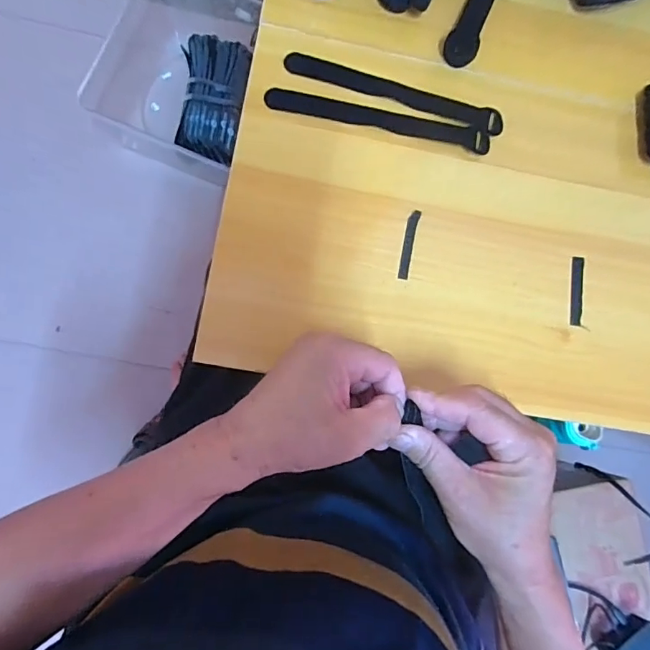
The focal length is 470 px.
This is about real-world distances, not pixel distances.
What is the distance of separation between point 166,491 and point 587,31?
53.8 cm

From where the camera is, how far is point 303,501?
40.9 centimetres

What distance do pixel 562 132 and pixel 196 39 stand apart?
2.244 ft

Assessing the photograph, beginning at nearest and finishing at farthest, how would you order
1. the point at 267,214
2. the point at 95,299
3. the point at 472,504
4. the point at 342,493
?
the point at 472,504, the point at 267,214, the point at 342,493, the point at 95,299

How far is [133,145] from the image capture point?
2.825 feet

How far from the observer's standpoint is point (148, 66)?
89.8 centimetres

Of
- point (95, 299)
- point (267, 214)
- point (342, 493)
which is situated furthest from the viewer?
point (95, 299)

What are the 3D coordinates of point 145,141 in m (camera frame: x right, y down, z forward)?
(-0.328, -0.336, 0.864)

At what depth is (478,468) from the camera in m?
0.296

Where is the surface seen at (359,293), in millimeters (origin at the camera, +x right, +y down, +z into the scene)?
(28, -27, 394)

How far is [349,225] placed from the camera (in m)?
0.399

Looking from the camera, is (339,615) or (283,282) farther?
(283,282)

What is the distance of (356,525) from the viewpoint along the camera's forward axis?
16.41 inches

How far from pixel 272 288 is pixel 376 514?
0.732 feet

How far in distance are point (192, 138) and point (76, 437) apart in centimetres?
57.2

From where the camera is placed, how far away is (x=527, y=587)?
0.288m

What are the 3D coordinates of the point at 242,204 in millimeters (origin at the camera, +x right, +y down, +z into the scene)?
(-67, -97, 380)

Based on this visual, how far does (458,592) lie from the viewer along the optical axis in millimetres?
430

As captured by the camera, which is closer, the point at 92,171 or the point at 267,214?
the point at 267,214

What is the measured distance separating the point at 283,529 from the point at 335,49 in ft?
1.373

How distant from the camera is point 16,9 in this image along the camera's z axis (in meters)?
0.875

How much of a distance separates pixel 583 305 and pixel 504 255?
8.3 cm

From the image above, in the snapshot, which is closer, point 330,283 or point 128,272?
point 330,283
